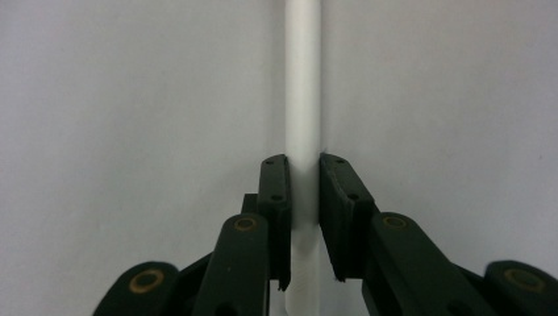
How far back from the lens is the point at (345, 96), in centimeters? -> roughly 11.5 cm
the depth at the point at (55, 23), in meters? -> roughly 0.118 m
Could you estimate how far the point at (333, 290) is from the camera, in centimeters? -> roughly 10.1 cm
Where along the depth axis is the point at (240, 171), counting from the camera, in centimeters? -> roughly 11.5 cm
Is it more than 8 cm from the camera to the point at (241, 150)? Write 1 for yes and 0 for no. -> 1
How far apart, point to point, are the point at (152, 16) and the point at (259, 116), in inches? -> roughly 2.4 in
